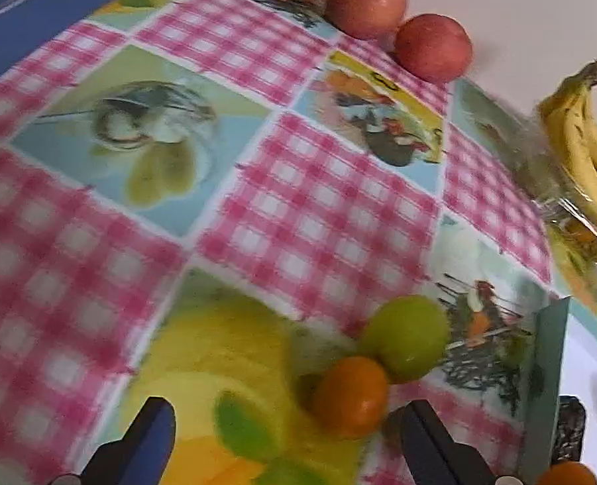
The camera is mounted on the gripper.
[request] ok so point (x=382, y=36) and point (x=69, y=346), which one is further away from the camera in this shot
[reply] point (x=382, y=36)
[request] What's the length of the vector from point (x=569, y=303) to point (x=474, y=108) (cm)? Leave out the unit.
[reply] 24.1
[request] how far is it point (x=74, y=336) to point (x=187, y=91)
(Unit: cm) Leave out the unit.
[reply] 16.1
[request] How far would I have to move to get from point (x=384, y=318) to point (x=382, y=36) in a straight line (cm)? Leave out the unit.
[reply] 30.7
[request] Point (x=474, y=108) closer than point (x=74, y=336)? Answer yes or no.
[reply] No
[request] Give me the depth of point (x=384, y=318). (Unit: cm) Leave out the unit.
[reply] 17.5
